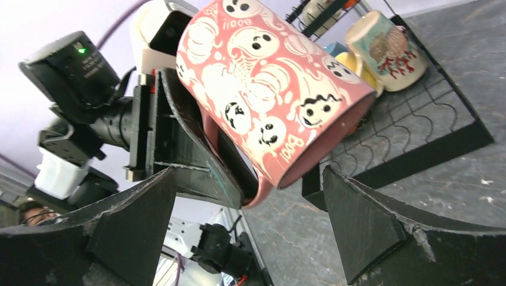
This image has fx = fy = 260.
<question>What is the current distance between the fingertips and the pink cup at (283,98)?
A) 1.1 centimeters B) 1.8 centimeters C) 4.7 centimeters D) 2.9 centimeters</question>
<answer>C</answer>
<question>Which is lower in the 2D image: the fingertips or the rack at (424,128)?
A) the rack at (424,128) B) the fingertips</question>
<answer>B</answer>
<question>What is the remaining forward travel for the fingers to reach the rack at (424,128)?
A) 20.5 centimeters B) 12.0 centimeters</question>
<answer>A</answer>
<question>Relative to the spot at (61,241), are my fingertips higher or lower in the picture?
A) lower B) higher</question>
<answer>B</answer>
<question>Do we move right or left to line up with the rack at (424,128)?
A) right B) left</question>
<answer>A</answer>
